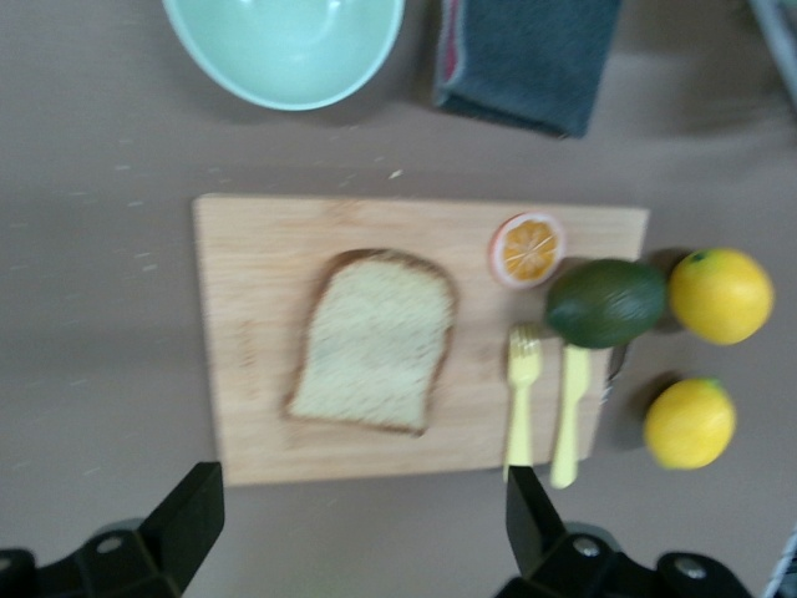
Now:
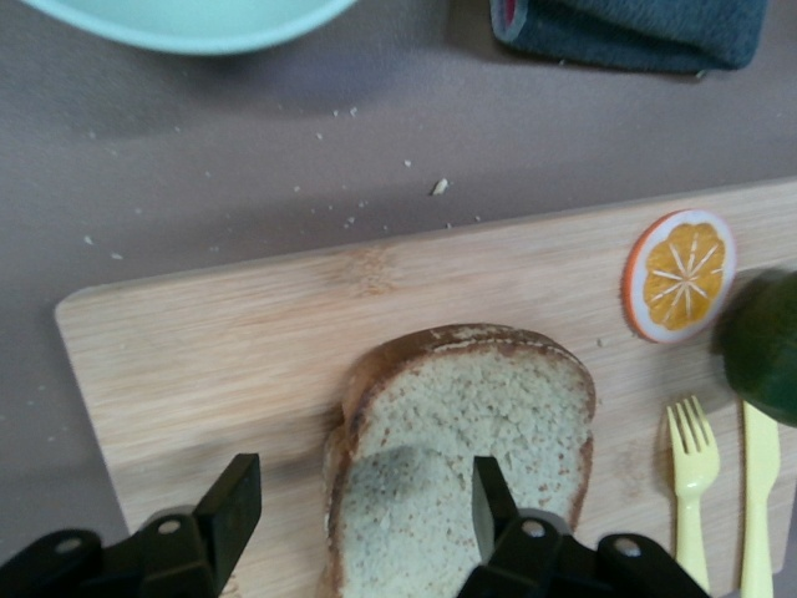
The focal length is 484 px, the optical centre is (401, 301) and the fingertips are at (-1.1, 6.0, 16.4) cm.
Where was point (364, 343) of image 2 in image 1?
[338, 248]
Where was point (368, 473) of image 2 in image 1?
[324, 313]
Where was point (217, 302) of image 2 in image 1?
[268, 212]
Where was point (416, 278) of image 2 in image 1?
[371, 219]
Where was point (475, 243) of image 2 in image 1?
[407, 207]
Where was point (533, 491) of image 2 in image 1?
[414, 348]
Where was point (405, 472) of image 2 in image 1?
[344, 318]
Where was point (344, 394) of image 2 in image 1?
[322, 271]
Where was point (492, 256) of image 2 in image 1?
[415, 216]
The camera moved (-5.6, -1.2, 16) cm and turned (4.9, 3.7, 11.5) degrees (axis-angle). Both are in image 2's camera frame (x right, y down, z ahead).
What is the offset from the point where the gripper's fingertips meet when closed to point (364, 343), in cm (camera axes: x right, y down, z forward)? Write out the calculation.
In image 1: (338, 248)
Lens distortion: small
Corrected for the turn = (338, 248) rotated by (-4.9, -3.7, -11.5) degrees = (301, 306)
Parallax in x = 301 - 364 = -63 px
Pixels from centre = 301 - 401 = -100 px
Depth = (focal length · move right - pixels from centre · move ahead) / parallax = (484 · (-5.6) - (-100) · 16) / (-63) = (-2710.4 - (-1600)) / (-63) = -1110.4 / (-63) = 17.6 cm
Right of the camera = (x - centre x) · depth / focal length = (364 - 401) · 17.6 / 484 = -1.3 cm
Down from the camera = (y - centre y) · depth / focal length = (343 - 301) · 17.6 / 484 = 1.5 cm
From the fingertips = (right, down, depth) - fingertips = (-1.3, 1.5, 17.6) - (-1.1, 6.0, 16.4) = (-0.2, -4.5, 1.2) cm
Between the fingers? no
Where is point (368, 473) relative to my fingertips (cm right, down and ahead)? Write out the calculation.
In image 1: (324, 313)
Lens distortion: small
Corrected for the turn = (324, 313) rotated by (-4.9, -3.7, -11.5) degrees = (299, 373)
Parallax in y = 373 - 473 = -100 px
Pixels from centre = 373 - 301 = 72 px
Depth = (focal length · move down - pixels from centre · move ahead) / parallax = (484 · (-1.2) - 72 · 16) / (-100) = (-580.8 - 1152) / (-100) = -1732.8 / (-100) = 17.3 cm
Right of the camera = (x - centre x) · depth / focal length = (368 - 401) · 17.3 / 484 = -1.2 cm
Down from the camera = (y - centre y) · depth / focal length = (473 - 301) · 17.3 / 484 = 6.1 cm
From the fingertips = (right, down, depth) - fingertips = (-1.2, 6.1, 17.3) - (-1.1, 6.0, 16.4) = (-0.1, 0.1, 0.9) cm
Between the fingers? maybe
